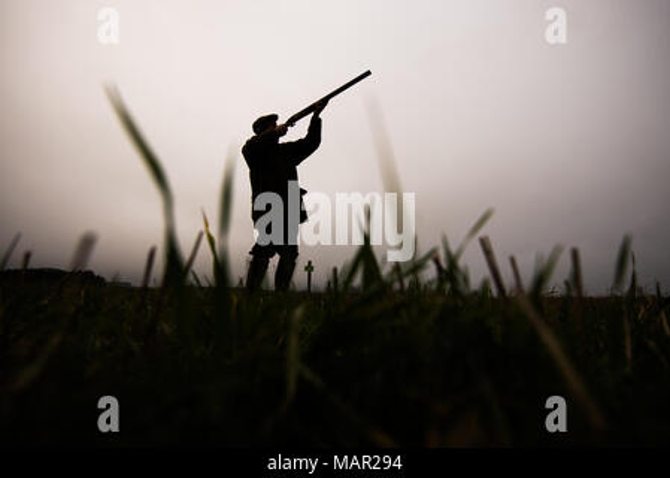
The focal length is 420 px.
Depth to point [439, 392], please.
Answer: From the lens, point [439, 392] is about 0.96 metres away.
Estimate how far from the lens point [293, 196] is.
Answer: Measured from the camera, point [293, 196] is 3.86 metres away.
What's the camera's distance to the silhouetted man?
Answer: Looking through the camera, the silhouetted man is about 3.82 metres away.
How far away does the gun barrel sit from the point where this was shot?
Answer: The gun barrel is at a depth of 4.10 metres.
Please identify which of the man's jacket and point [123, 389] is nearest the camera.
Answer: Of the man's jacket and point [123, 389], the lower depth value goes to point [123, 389].
What's the length of the vector from the man's jacket at [278, 165] to the silhouetted man at [276, 181]?
Answer: The distance of the man's jacket at [278, 165] from the silhouetted man at [276, 181] is about 0.16 metres.
What is the direct line distance between point [293, 196] and the gun barrel at [327, 97]?
Answer: The distance separating point [293, 196] and the gun barrel at [327, 97] is roughly 1.07 metres.
